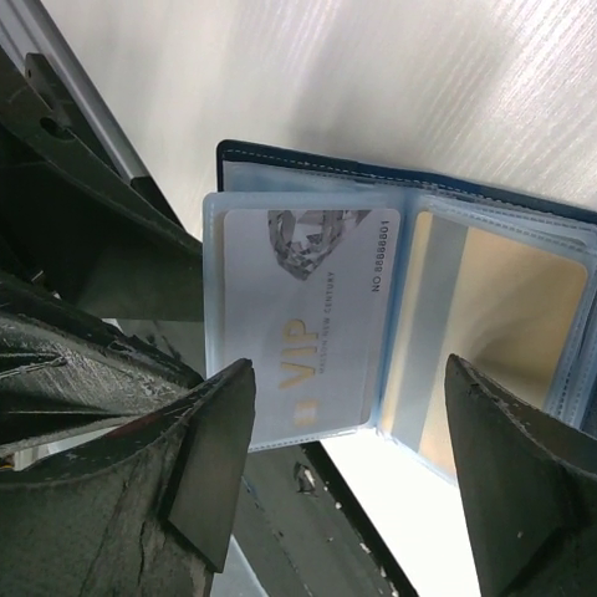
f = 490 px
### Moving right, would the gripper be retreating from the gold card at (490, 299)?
nope

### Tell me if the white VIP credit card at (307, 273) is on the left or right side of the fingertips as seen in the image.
left

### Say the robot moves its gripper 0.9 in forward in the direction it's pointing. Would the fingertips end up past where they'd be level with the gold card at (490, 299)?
yep

